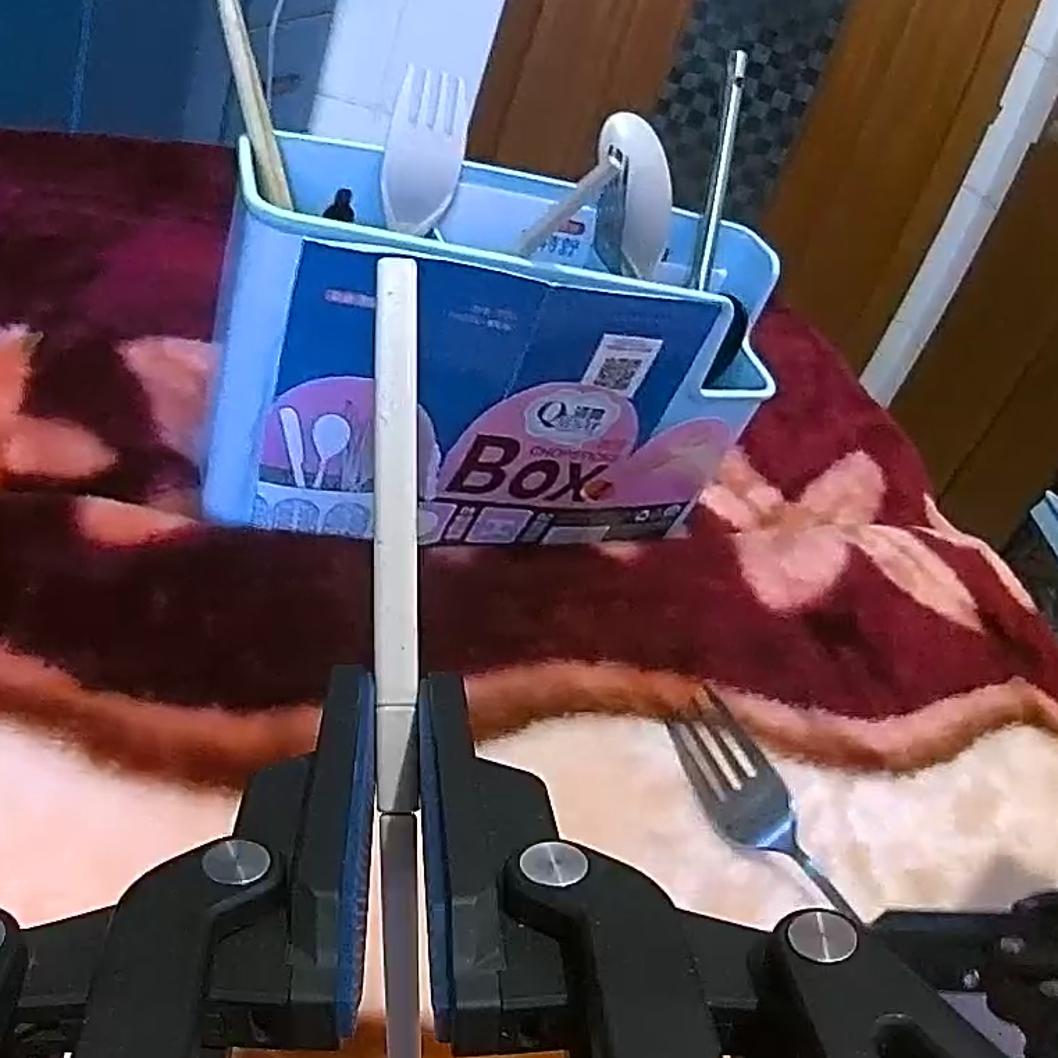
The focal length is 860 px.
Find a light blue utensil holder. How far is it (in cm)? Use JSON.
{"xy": [573, 408], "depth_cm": 25.3}
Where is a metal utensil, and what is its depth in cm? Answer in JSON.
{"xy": [743, 791], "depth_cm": 23.1}
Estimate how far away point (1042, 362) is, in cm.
92.2
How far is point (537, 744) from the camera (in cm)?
23.1
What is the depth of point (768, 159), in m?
1.337
